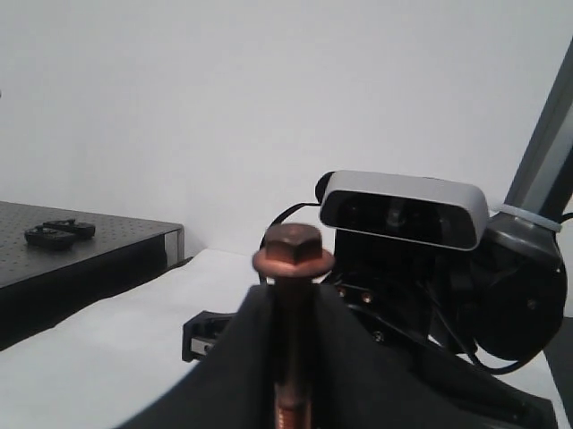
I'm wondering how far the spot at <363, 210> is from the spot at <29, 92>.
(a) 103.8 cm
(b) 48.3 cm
(a) 103.8 cm
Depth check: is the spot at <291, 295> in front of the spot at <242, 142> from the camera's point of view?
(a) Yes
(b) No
(a) Yes
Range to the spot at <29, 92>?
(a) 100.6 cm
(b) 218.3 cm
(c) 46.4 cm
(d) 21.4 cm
(a) 100.6 cm
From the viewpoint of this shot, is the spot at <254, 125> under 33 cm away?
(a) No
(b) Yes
(a) No
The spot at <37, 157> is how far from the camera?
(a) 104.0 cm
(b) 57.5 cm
(a) 104.0 cm
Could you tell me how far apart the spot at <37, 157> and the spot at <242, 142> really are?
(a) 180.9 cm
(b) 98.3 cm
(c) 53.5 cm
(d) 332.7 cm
(c) 53.5 cm
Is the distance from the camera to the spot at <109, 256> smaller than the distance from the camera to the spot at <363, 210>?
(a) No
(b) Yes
(a) No
